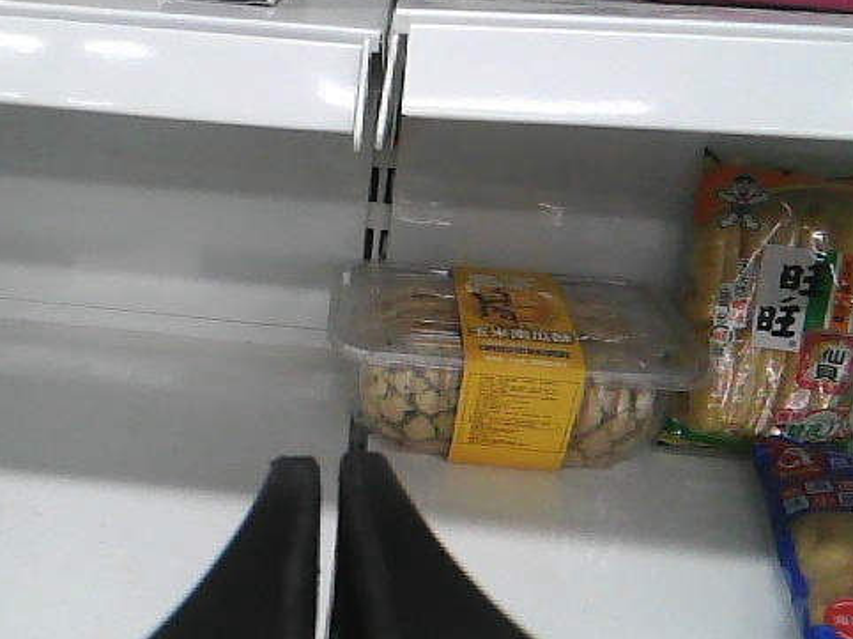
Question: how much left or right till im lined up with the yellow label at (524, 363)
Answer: Looks like 12.5 cm to the right.

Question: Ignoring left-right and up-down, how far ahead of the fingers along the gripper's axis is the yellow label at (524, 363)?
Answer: Close to 37.5 cm.

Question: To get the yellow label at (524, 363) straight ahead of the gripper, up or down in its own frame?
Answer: Move down.

